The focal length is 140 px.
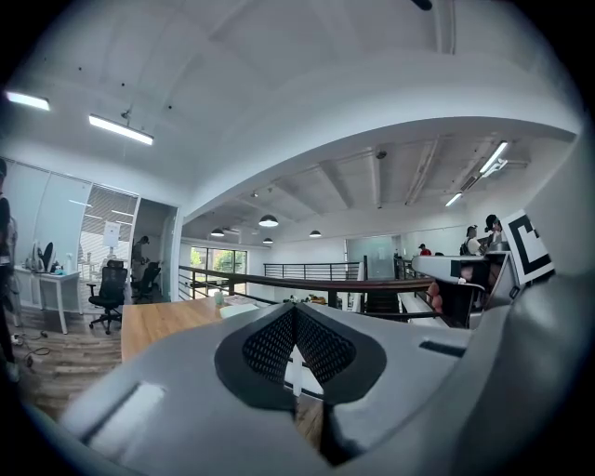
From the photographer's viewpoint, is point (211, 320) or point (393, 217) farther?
point (393, 217)

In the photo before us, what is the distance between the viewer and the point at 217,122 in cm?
204.1

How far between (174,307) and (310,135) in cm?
192.9

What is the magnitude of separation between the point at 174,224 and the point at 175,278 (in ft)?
3.967

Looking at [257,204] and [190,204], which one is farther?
[257,204]

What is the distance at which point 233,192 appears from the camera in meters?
1.906

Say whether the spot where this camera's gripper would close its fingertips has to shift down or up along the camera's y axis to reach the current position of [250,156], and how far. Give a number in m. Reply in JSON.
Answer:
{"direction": "up", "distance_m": 1.112}

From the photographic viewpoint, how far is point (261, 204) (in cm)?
548.3

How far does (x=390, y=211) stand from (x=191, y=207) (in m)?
7.547

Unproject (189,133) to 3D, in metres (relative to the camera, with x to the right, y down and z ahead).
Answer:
(-2.134, -2.091, 2.082)

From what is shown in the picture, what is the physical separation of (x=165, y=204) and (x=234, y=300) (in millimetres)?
2931

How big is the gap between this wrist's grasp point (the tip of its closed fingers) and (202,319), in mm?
980

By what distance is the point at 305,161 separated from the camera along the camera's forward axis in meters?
1.313

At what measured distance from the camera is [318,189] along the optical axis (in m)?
4.855

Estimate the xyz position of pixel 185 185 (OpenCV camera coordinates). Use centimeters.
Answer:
(-258.5, -120.2, 276.1)

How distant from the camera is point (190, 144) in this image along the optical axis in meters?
2.348

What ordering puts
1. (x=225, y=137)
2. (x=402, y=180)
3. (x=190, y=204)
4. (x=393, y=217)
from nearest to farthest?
1. (x=225, y=137)
2. (x=190, y=204)
3. (x=402, y=180)
4. (x=393, y=217)

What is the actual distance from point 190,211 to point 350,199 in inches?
220.03

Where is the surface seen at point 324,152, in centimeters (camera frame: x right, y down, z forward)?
(29.0, -78.0, 119.4)

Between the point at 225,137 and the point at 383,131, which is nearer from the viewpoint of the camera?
the point at 383,131

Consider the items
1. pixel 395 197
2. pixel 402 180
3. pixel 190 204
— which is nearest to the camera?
pixel 190 204

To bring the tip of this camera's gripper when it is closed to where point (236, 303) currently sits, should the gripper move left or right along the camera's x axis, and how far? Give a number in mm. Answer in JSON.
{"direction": "left", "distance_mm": 474}

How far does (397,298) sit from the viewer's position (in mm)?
4298

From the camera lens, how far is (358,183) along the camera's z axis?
438.4 cm

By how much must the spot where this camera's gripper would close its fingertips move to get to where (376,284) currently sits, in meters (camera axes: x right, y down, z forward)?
(0.586, 0.304, 0.794)

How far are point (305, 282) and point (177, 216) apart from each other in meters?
3.219

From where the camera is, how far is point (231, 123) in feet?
6.991
